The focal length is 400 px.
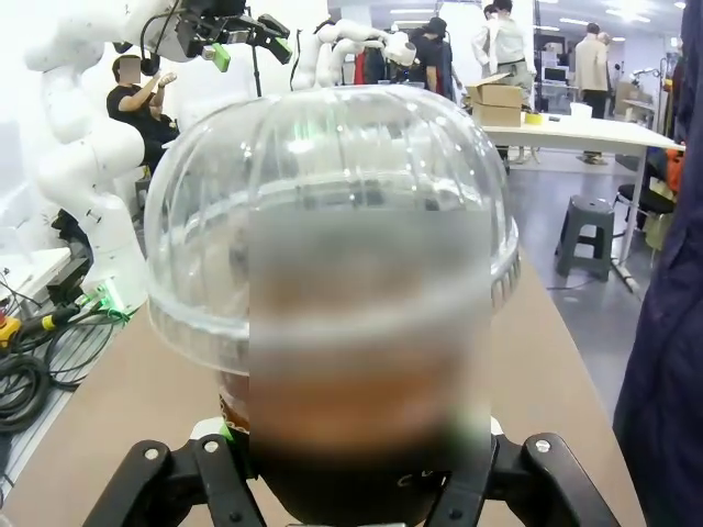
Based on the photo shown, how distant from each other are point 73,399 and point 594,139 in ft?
6.54

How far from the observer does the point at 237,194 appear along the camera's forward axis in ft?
0.29

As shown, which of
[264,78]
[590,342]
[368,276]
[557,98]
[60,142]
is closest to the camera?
[368,276]

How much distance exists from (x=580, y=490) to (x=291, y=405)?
7.1 centimetres

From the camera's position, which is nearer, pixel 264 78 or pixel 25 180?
pixel 25 180

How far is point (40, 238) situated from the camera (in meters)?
2.27

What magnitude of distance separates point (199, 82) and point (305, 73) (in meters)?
0.76

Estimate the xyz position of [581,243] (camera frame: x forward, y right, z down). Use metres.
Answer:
(2.201, 1.430, -0.188)

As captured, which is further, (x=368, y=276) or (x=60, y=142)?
(x=60, y=142)

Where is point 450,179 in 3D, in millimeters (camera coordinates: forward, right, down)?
(88, 23, -22)

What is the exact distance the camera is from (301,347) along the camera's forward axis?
8.1cm

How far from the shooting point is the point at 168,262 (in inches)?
3.46

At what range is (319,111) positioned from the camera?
0.296ft

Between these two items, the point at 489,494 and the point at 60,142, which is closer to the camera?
the point at 489,494

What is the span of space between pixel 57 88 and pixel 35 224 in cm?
226.3

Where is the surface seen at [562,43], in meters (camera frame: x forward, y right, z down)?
(4.388, 2.963, -3.240)

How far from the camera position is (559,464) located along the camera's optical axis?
0.08 meters

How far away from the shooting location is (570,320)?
68.45 inches

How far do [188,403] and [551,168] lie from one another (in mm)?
4408

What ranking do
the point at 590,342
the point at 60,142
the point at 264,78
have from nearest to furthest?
the point at 60,142
the point at 590,342
the point at 264,78

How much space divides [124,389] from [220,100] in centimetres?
243.5

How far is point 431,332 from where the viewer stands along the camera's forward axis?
3.24 inches

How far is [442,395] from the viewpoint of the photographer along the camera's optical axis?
3.50 inches
